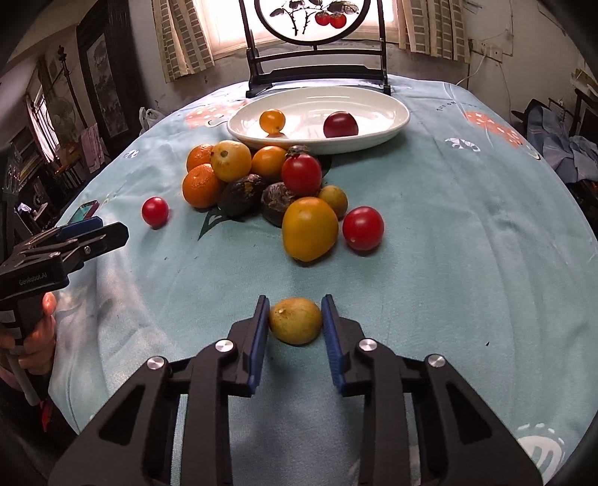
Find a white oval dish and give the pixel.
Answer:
[388,123]

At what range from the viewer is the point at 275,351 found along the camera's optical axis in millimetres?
116

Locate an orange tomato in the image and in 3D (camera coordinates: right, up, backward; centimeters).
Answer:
(272,120), at (-3.1, 16.0, -26.8)

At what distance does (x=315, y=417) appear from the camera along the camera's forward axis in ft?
0.28

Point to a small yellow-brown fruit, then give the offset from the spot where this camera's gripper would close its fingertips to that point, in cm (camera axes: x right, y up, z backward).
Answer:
(295, 320), offset (-0.2, 0.0, 2.3)

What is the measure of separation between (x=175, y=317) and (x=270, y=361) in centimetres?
7.4

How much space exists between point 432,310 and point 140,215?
299mm

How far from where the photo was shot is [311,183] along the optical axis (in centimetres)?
15.9

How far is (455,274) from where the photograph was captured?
125 mm

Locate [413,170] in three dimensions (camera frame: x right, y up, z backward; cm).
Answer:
(12.1, 7.6, -20.6)

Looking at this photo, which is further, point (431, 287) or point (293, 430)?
point (431, 287)

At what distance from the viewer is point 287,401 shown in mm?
95

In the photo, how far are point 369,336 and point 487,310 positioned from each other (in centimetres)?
8.2

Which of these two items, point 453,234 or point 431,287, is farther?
point 453,234

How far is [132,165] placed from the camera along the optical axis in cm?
34.2

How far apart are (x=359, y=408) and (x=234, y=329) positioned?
71 millimetres

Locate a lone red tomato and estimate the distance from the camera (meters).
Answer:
(155, 211), 0.198 meters

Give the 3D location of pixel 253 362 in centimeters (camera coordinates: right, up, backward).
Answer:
(-1.5, -4.2, -7.4)

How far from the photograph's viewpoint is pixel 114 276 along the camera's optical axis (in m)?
0.16

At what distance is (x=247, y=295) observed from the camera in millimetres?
143

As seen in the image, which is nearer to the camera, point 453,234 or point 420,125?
point 453,234
